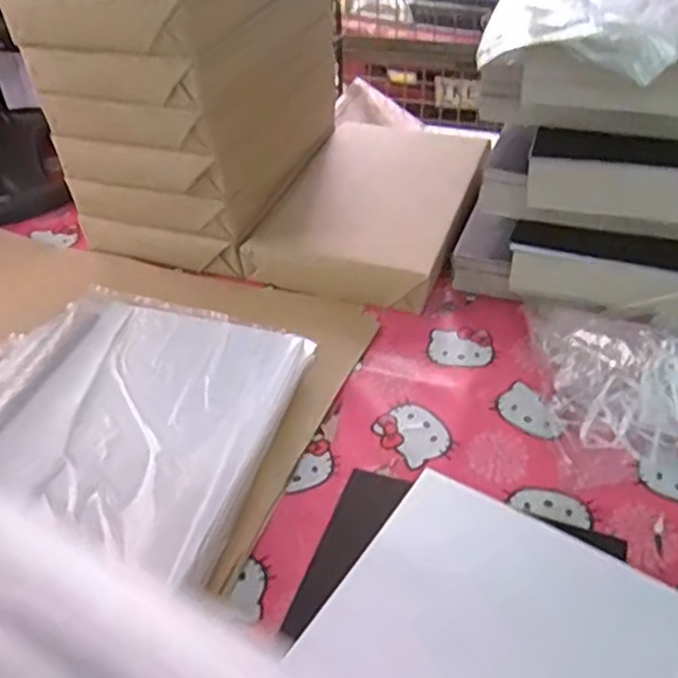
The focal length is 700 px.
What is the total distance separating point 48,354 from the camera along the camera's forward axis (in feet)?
2.545

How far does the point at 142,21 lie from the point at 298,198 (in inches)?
12.25

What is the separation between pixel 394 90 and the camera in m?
2.087

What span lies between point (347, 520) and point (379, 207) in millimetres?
476

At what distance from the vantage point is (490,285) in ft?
2.930

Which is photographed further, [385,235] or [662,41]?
[385,235]

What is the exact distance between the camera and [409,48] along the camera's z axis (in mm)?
2016

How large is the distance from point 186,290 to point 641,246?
59.8cm

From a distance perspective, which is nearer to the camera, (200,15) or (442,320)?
(200,15)

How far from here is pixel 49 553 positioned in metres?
0.205

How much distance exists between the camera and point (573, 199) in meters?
0.750

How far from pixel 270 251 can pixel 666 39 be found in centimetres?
52.3

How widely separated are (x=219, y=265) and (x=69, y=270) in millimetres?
252

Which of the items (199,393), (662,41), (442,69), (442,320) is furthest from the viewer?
(442,69)

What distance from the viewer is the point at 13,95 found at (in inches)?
55.44

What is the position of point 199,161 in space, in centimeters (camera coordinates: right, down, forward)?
(-17.5, -22.1, 87.1)

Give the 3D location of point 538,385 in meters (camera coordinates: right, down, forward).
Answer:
(0.225, 0.052, 0.786)

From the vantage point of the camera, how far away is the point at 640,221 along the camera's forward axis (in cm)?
74.2

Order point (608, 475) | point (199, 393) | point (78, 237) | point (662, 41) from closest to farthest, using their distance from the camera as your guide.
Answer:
point (662, 41)
point (608, 475)
point (199, 393)
point (78, 237)

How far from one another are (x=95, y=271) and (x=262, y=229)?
0.278 metres

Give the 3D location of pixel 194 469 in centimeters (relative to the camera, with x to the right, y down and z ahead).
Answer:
(-13.9, 12.6, 67.3)

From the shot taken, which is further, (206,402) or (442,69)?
(442,69)

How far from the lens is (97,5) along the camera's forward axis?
2.595 feet
